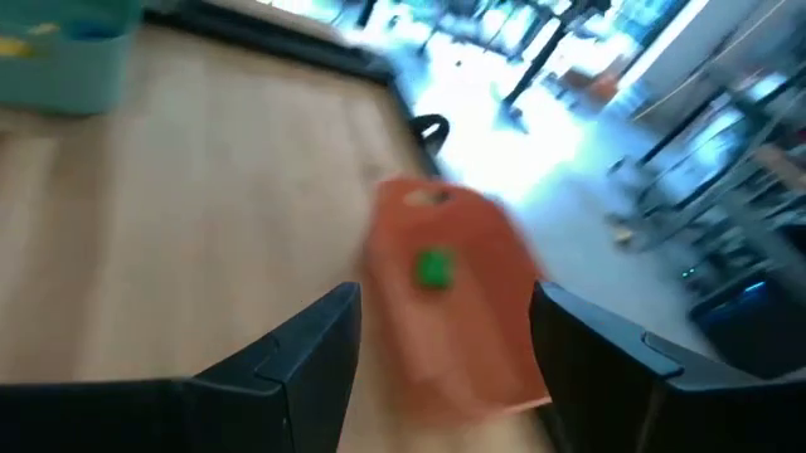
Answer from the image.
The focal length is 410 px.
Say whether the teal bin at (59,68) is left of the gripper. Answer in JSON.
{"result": true}
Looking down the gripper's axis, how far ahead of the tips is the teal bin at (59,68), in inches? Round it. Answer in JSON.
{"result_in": 9}
